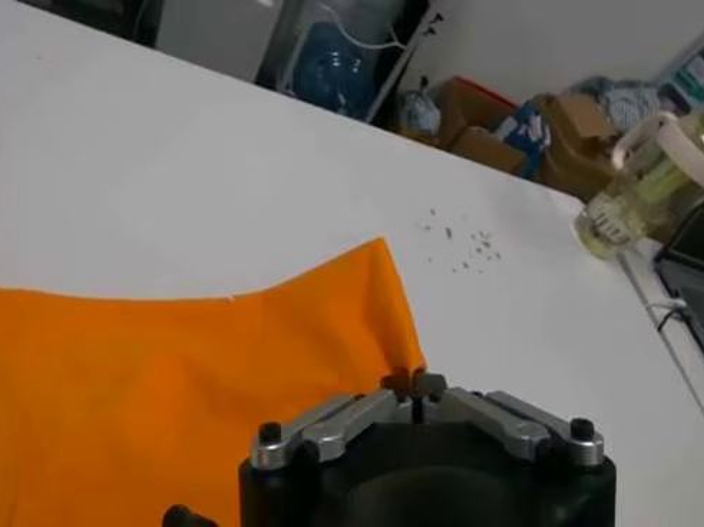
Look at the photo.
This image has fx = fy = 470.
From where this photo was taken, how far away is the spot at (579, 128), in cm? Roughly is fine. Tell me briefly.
The range from the camera to the spot at (579, 128) is 194 cm.
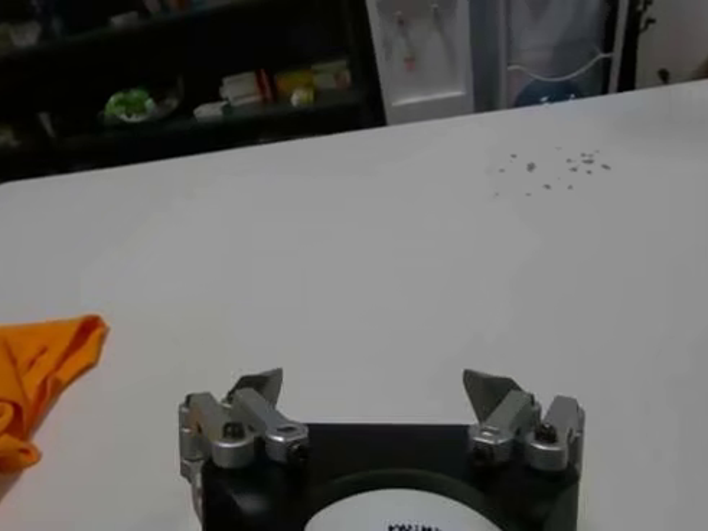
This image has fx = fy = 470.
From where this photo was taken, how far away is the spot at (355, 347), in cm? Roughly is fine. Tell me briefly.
The range from the camera to the spot at (355, 347) is 36 cm.
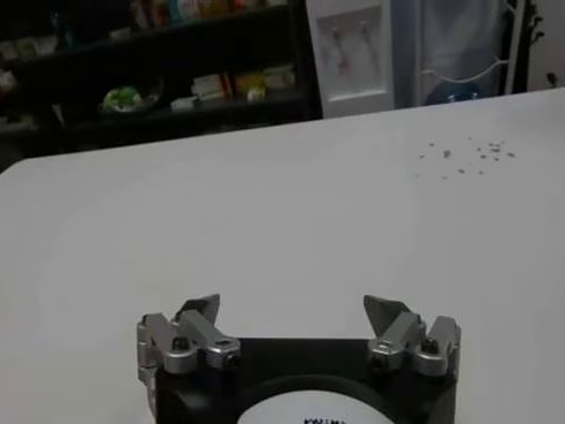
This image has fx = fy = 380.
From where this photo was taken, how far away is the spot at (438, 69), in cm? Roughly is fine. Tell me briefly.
The range from the camera to the spot at (438, 69) is 178 cm.
